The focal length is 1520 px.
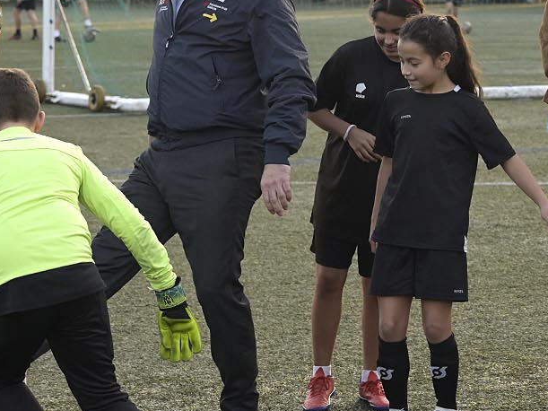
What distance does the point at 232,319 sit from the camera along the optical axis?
539 cm

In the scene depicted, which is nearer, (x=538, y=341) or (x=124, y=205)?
(x=124, y=205)

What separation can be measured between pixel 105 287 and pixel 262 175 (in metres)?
0.81

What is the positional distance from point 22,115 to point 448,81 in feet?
5.60

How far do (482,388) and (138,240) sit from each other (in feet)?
7.33

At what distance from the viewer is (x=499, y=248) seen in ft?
29.6

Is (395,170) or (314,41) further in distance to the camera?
(314,41)

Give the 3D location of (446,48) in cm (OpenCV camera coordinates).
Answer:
(60, -55, 537)

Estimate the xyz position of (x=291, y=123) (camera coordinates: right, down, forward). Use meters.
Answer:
(0.06, -0.28, 5.16)

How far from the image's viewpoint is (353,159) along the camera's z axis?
19.3ft

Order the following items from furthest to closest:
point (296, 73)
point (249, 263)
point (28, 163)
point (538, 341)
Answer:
point (249, 263) > point (538, 341) > point (296, 73) > point (28, 163)

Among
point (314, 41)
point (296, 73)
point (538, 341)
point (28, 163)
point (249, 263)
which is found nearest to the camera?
point (28, 163)

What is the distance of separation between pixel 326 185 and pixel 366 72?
0.47m

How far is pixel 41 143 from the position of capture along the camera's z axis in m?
4.44

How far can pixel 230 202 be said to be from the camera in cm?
536

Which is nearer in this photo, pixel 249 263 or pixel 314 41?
pixel 249 263

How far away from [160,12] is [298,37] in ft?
1.80

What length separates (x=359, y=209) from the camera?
19.4 feet

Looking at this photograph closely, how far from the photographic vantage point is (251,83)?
540cm

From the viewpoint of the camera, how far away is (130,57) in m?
24.0

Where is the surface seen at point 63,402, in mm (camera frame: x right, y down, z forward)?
(-828, 772, 5987)

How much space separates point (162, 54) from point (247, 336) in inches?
41.6

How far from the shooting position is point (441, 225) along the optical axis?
5.34 metres
